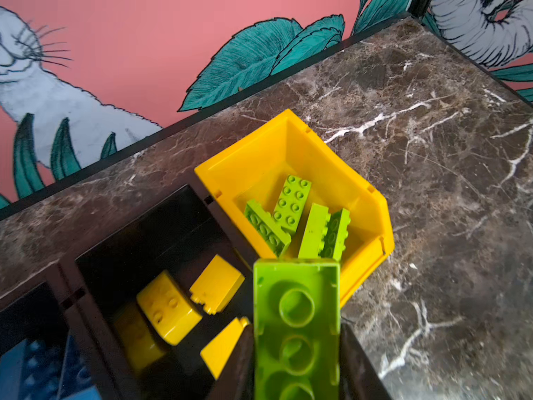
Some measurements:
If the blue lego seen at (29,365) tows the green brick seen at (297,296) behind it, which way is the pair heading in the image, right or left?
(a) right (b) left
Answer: (b) left
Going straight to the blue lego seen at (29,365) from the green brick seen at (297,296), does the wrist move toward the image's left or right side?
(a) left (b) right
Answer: (a) left
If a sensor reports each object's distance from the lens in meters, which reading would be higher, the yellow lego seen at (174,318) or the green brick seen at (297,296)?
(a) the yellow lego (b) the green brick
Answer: (a) the yellow lego
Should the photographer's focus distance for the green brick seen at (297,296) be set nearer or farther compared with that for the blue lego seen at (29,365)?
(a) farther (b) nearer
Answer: (b) nearer
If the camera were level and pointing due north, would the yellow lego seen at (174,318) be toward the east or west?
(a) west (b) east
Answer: (a) west
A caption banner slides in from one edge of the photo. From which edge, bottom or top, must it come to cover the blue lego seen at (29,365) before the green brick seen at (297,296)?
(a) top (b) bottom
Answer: (b) bottom
